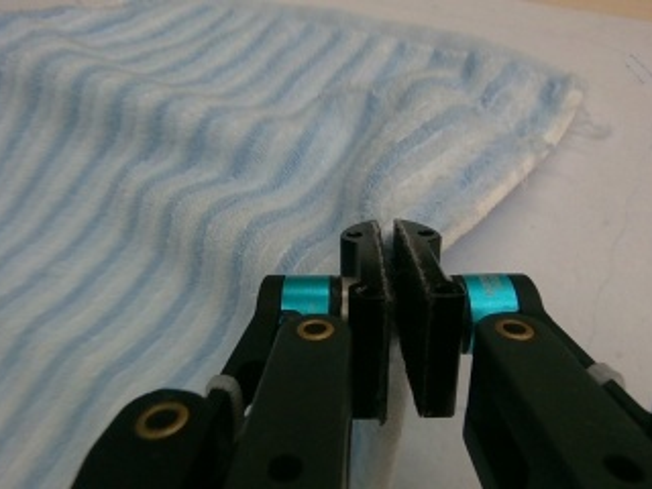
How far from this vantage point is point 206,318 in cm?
12.5

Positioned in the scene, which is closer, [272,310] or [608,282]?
[272,310]

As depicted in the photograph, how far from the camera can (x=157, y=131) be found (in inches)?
7.15

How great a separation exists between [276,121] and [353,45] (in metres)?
0.058

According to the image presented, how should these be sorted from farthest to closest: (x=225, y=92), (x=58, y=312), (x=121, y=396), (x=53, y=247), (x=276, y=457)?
1. (x=225, y=92)
2. (x=53, y=247)
3. (x=58, y=312)
4. (x=121, y=396)
5. (x=276, y=457)

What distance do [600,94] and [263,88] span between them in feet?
0.456

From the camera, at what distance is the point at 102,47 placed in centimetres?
22.4

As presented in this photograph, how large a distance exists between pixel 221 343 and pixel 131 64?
6.39 inches

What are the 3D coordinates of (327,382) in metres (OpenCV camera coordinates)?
(0.000, 0.018, 0.057)

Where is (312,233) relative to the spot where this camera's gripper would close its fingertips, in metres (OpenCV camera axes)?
(-0.016, -0.010, 0.027)

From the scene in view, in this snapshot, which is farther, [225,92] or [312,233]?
[225,92]

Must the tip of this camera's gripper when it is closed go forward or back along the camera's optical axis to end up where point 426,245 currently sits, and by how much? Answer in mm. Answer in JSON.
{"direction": "back", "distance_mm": 21}

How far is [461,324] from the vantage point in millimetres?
76

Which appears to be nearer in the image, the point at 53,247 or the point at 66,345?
the point at 66,345

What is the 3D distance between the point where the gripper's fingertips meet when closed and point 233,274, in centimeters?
4.4

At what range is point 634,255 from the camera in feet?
0.432

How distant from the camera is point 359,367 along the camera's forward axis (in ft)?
0.262

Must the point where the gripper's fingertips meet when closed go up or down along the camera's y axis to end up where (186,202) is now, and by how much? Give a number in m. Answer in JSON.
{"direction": "up", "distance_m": 0.021}

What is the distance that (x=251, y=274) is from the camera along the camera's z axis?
128 millimetres

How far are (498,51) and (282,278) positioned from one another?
15.5 cm

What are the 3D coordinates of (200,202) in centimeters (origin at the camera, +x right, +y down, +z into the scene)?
(-4.4, -1.5, 15.7)

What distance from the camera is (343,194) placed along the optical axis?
5.82 inches

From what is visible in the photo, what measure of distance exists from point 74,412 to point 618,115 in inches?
8.33

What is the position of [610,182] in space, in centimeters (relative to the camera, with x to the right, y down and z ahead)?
(9.7, -2.1, 14.8)

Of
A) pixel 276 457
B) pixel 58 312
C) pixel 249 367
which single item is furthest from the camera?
pixel 58 312

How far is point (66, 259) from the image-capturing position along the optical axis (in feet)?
0.511

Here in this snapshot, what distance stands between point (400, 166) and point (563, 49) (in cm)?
11.5
